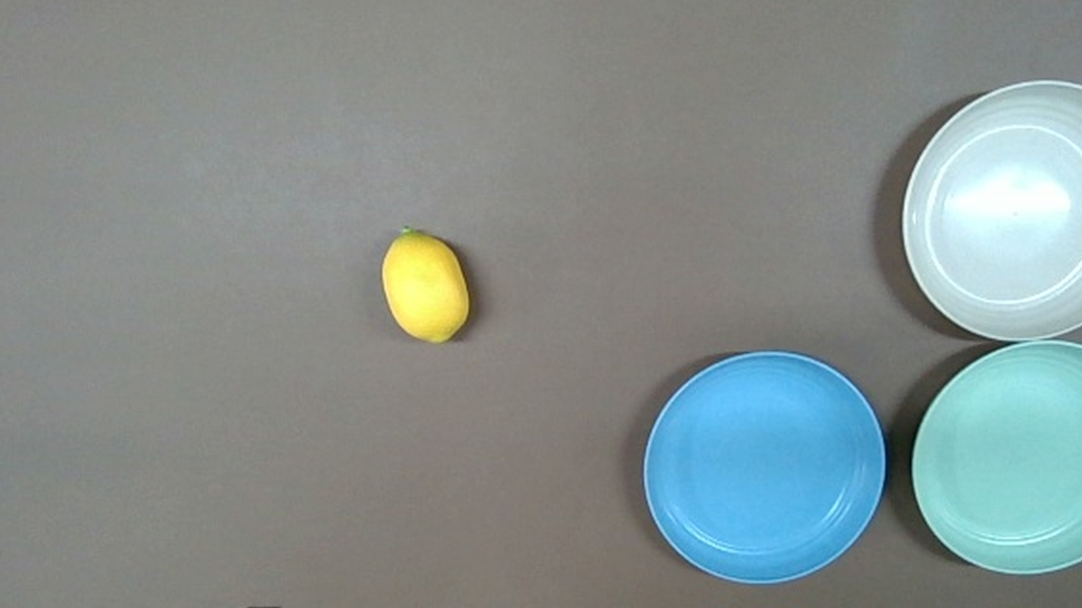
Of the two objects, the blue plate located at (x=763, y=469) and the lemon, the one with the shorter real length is the lemon.
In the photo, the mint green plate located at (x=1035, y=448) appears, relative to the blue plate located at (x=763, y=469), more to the right.
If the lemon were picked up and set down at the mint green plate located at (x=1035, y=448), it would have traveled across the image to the right.
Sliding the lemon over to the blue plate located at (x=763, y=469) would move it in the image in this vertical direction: down.
